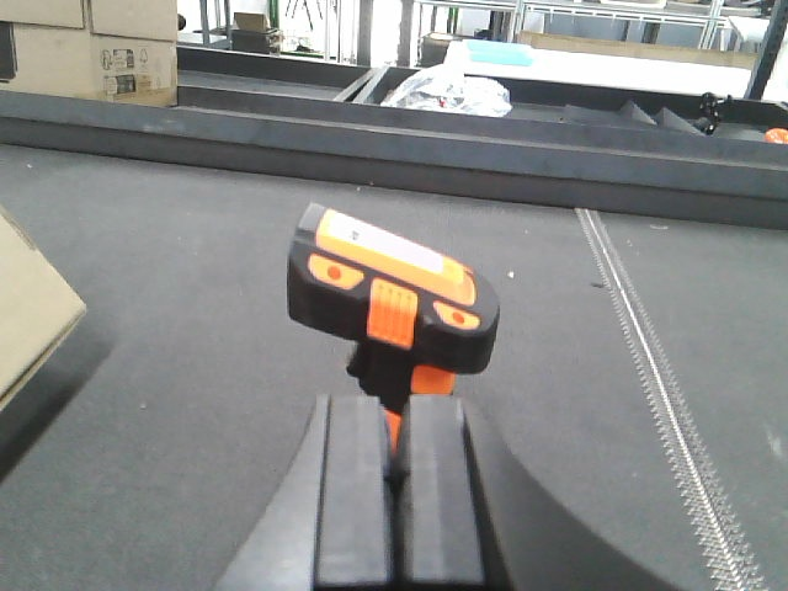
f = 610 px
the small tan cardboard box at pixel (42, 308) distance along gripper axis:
0.258 meters.
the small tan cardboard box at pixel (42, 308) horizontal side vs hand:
Left.
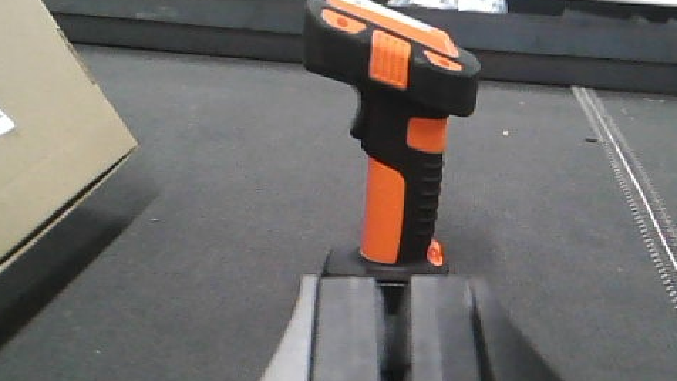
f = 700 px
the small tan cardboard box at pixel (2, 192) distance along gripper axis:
0.268 meters.
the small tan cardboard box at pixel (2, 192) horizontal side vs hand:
Left.
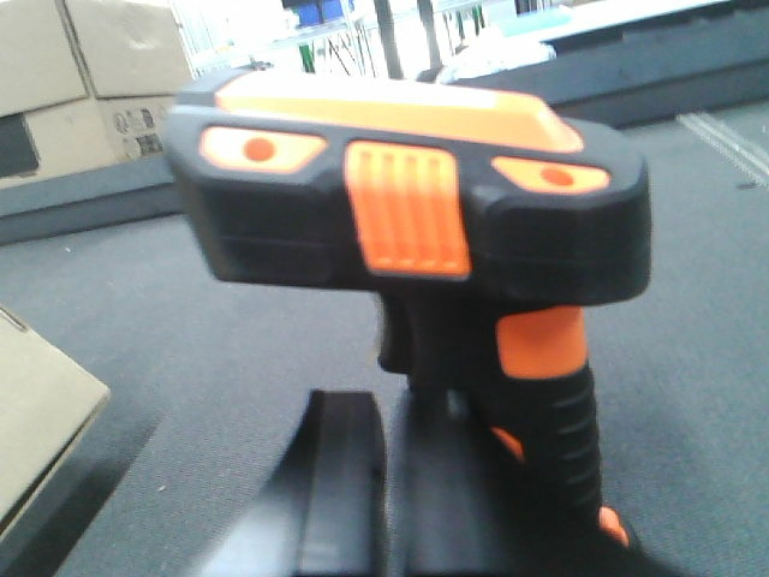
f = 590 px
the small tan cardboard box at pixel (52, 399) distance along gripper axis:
0.147 meters.
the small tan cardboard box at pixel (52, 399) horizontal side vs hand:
Left.
